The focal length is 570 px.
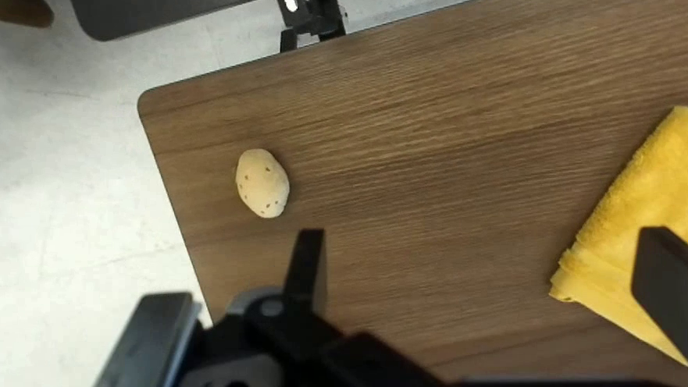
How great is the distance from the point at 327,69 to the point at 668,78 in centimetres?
25.7

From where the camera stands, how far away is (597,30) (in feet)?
1.336

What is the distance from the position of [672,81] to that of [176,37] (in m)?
0.967

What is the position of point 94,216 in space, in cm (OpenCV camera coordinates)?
(-53.9, 5.0, 129.4)

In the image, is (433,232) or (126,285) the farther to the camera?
(126,285)

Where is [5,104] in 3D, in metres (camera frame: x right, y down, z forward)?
(-0.705, -0.188, 1.256)

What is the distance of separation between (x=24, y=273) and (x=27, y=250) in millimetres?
58

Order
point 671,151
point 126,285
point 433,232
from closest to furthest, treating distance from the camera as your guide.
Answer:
point 671,151, point 433,232, point 126,285

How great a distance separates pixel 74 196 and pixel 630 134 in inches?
46.41

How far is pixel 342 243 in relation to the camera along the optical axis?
0.487m

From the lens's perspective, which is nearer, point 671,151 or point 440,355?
point 671,151

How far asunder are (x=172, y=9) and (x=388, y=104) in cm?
16.8

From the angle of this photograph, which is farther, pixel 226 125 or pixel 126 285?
pixel 126 285

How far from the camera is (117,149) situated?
4.070 ft

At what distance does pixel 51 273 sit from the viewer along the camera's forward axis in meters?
1.353

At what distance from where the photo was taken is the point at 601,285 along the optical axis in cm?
43.6

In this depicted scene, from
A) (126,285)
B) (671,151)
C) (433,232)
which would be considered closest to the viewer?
(671,151)

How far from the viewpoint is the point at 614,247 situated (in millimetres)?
427

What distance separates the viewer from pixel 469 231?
46.5 centimetres

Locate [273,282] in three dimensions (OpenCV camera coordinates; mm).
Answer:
(-61, 77, 507)

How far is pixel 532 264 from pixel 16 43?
116.6cm

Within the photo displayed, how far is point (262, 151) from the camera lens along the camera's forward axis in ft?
1.486

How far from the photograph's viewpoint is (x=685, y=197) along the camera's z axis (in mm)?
410
